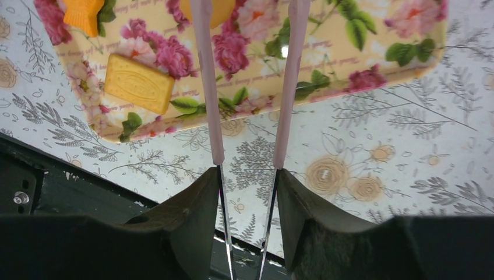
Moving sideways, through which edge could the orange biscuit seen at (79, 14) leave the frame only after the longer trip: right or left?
Right
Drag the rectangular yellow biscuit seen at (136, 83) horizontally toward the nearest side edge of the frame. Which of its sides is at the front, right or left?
Left
